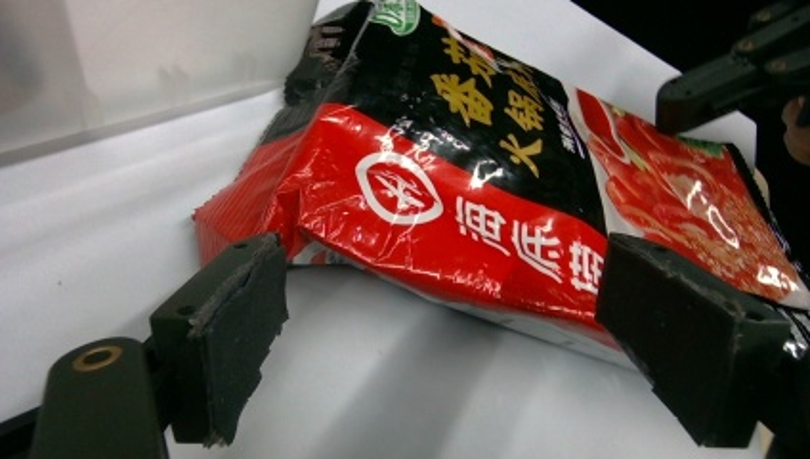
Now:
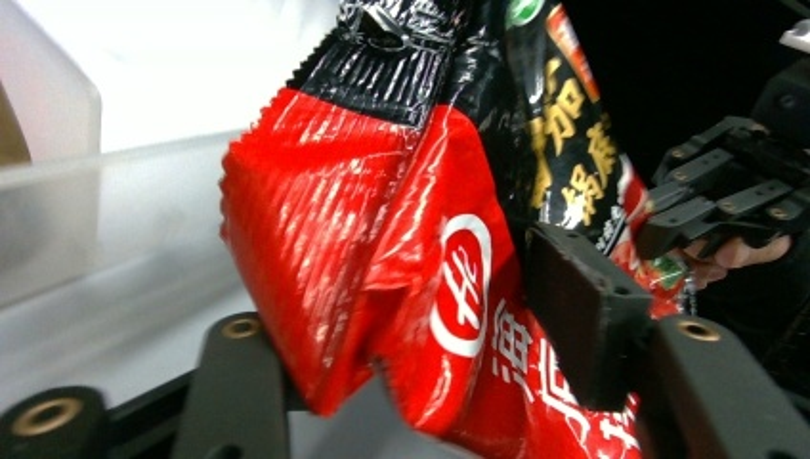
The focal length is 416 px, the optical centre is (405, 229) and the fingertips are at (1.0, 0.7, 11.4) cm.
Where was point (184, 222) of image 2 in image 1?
[189, 81]
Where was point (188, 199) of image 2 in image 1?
[190, 59]
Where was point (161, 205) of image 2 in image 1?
[159, 62]
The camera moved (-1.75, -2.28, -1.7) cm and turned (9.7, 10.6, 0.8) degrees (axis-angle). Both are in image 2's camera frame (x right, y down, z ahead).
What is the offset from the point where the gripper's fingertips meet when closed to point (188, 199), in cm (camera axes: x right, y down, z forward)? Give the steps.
In image 1: (190, 59)
Lens distortion: small
Corrected for the turn = (190, 59) rotated by (-9.7, -10.6, -0.8) degrees = (95, 125)
Disparity in x = 95 - 188 = -93 px
Pixels from centre = 95 - 405 = -310 px
Depth = (focal length * move right - pixels from centre * move ahead) / disparity = (416 * (-1.75) - (-310) * (-1.7)) / (-93) = (-728 - 527) / (-93) = -1255 / (-93) = 13.5 cm
Right of the camera = (x - centre x) * depth / focal length = (188 - 405) * 13.5 / 416 = -7.0 cm
Down from the camera = (y - centre y) * depth / focal length = (199 - 229) * 13.5 / 416 = -1.0 cm
From the fingertips = (right, down, depth) - fingertips = (-7.0, -1.0, 13.5) - (1.0, 0.7, 11.4) = (-8.0, -1.7, 2.1) cm
Between the fingers? no
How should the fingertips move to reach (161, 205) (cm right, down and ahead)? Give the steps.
In image 1: (159, 62)
Lens distortion: small
Corrected for the turn = (159, 62) rotated by (-9.7, -10.6, -0.8) degrees = (57, 127)
Disparity in x = 57 - 161 = -104 px
Pixels from centre = 57 - 405 = -348 px
Depth = (focal length * move right - pixels from centre * move ahead) / disparity = (416 * (-1.75) - (-348) * (-1.7)) / (-104) = (-728 - 591.6) / (-104) = -1319.6 / (-104) = 12.7 cm
Right of the camera = (x - centre x) * depth / focal length = (161 - 405) * 12.7 / 416 = -7.4 cm
Down from the camera = (y - centre y) * depth / focal length = (205 - 229) * 12.7 / 416 = -0.7 cm
From the fingertips = (right, down, depth) - fingertips = (-7.4, -0.7, 12.7) - (1.0, 0.7, 11.4) = (-8.4, -1.4, 1.3) cm
Between the fingers? no
